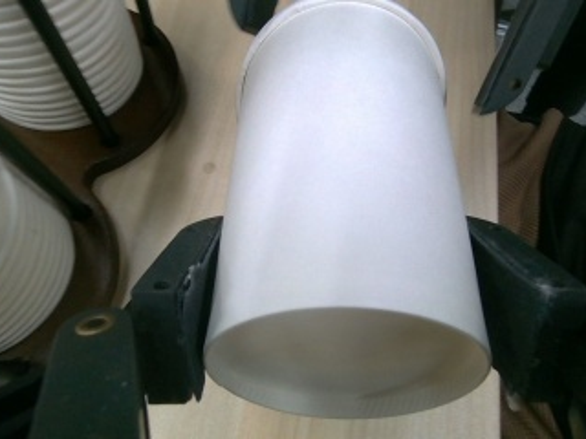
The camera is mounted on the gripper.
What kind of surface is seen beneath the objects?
It is a light-coloured surface with a wood grain, like a table or counter.

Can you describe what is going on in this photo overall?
A black gripper is holding a plain white cup above a light wooden surface, with the cup's open end toward the camera. On the left, stacks of white cups stand in a dark holder with upright rods. Some brown and black fabric is visible at the right edge.

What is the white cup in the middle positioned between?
It is between the two black jaws of the gripper.

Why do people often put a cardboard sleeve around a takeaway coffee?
The sleeve insulates the hot drink so it doesn't burn their fingers.

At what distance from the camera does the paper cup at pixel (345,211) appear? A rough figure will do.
7 centimetres.

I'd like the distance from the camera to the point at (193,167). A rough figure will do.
20 centimetres.

